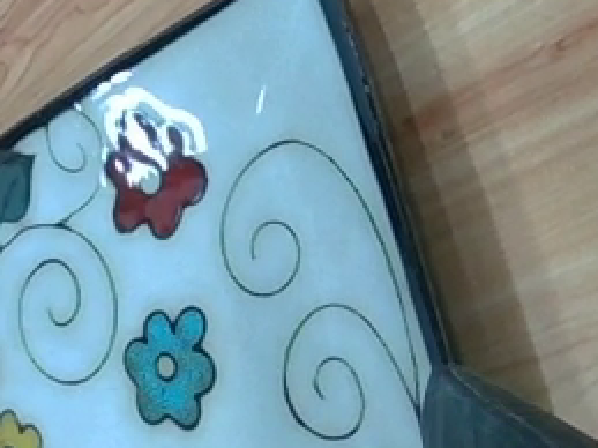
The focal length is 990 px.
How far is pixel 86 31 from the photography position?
33.7 cm

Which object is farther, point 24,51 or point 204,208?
point 24,51

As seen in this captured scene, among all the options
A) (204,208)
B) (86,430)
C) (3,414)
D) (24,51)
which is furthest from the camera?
(24,51)

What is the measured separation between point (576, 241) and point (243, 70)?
98mm

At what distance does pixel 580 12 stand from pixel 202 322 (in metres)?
0.128

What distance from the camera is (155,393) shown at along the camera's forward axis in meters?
0.294

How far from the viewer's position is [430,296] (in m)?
0.234

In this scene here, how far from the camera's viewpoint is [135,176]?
0.300 meters

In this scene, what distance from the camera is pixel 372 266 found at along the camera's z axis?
0.809 ft

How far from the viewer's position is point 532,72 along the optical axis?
248mm

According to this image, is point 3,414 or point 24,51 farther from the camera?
point 24,51

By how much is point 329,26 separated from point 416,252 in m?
0.063

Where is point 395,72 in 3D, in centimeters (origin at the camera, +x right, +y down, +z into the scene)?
(2.4, -4.0, 26.9)

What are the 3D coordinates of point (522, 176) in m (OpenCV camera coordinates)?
(0.053, -0.011, 0.248)

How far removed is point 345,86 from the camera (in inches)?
9.93

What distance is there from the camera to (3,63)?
0.361 m

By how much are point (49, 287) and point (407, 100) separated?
0.441 feet

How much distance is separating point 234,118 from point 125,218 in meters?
0.050

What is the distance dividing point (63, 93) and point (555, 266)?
0.160 metres

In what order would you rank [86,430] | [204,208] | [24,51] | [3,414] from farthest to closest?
[24,51]
[3,414]
[86,430]
[204,208]

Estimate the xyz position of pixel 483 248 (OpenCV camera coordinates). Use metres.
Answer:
(0.044, 0.006, 0.252)

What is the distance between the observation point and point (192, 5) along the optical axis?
1.018 ft
